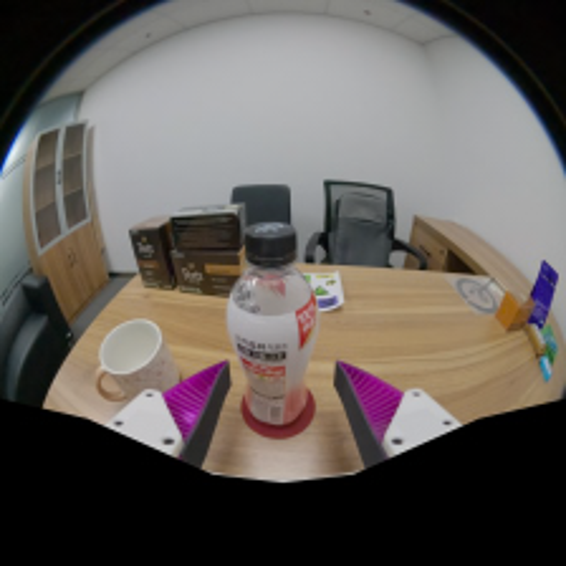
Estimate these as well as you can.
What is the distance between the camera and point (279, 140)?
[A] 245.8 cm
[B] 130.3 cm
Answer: B
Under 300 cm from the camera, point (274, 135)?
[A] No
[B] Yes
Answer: B
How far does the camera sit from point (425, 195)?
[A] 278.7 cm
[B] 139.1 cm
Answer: B
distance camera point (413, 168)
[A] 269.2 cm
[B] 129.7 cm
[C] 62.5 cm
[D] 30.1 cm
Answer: B
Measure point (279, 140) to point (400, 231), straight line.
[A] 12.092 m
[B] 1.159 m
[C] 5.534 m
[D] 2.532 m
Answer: B
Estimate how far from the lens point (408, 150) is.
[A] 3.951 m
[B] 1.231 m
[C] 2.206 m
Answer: B
